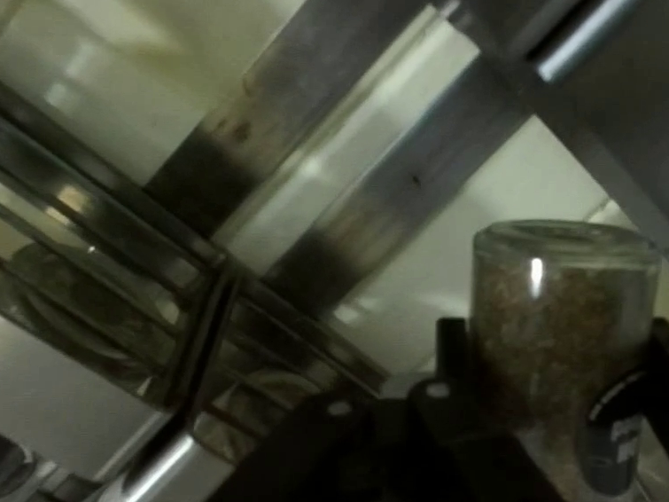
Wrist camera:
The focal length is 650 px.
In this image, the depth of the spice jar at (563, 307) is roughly 124 mm.
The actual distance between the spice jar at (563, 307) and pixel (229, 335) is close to 96 mm.
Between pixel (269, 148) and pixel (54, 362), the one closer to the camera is pixel (54, 362).
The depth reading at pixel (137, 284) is 179 mm.
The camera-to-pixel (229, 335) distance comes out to 184 mm.
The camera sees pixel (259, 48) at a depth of 191 mm.
